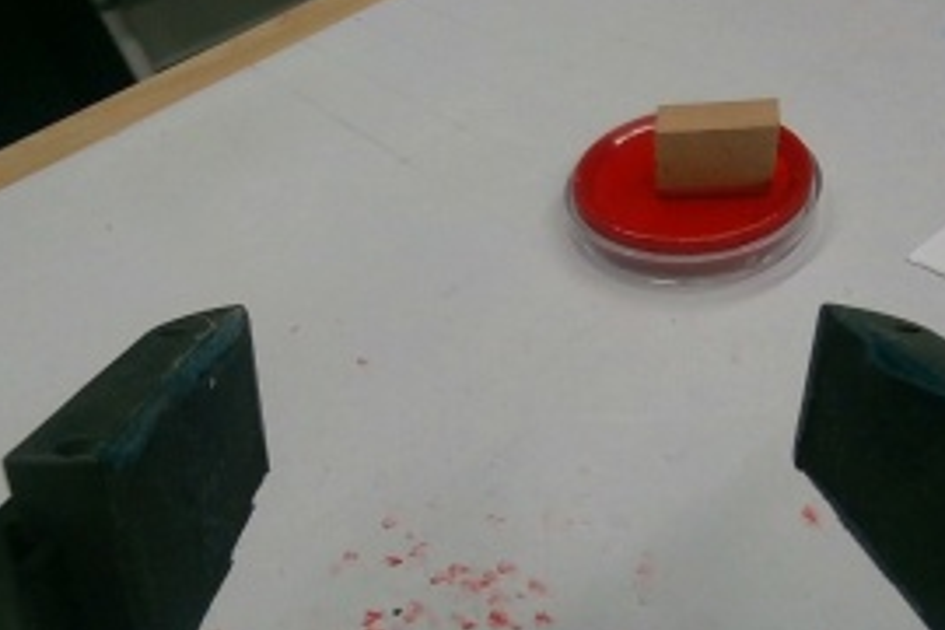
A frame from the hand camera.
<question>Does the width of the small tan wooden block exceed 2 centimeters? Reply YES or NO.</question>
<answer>YES</answer>
